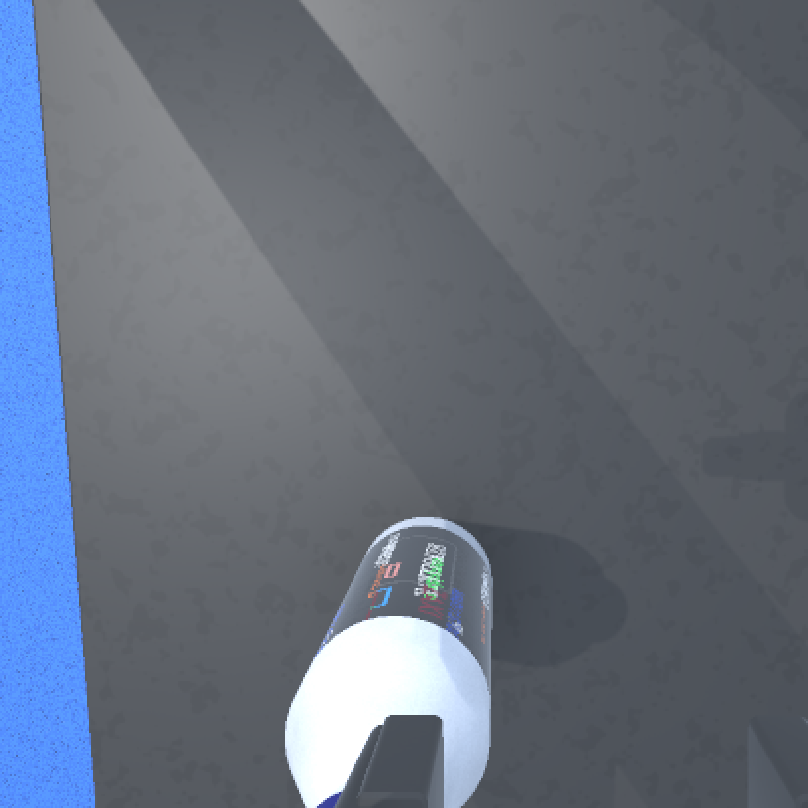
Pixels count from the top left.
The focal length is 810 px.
To aim the arm at the point at <397, 135>, jog it 6.5 cm left and 14.8 cm up.
The TCP, moving up or down in the tool frame to center on the point at <587, 167>, needs to go 13.4 cm up.
In the gripper's forward direction, the gap from the tips to the bottle measures 12.7 cm.
Measured sideways from the fingers, the position of the bottle is 4.5 cm left.
